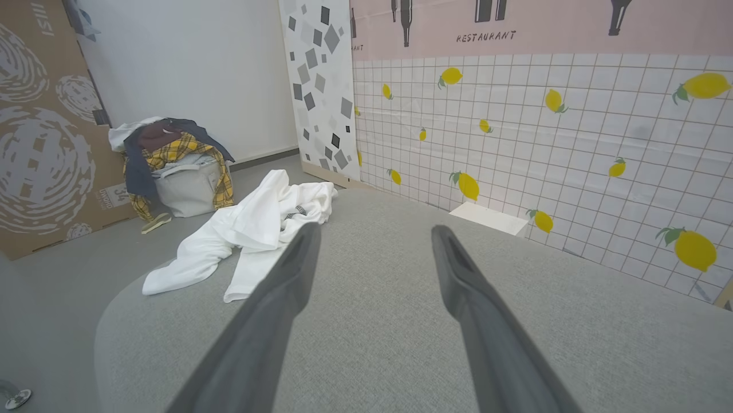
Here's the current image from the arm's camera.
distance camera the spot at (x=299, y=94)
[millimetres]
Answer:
1517
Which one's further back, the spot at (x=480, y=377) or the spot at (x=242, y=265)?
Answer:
spot at (x=242, y=265)
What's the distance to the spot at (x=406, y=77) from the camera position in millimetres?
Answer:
1021
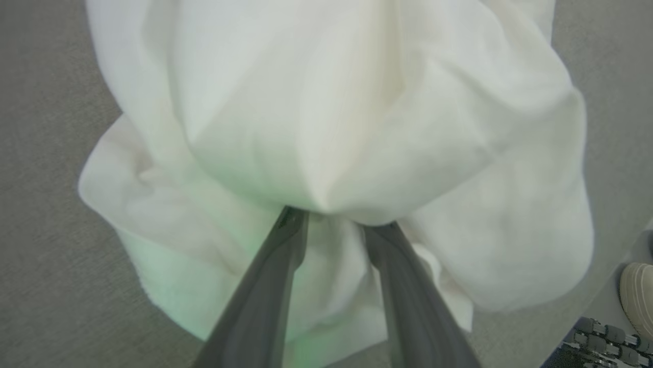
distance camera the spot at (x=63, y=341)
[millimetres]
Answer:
99
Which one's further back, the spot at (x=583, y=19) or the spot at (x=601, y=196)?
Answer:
spot at (x=583, y=19)
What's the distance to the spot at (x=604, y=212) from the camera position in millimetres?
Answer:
166
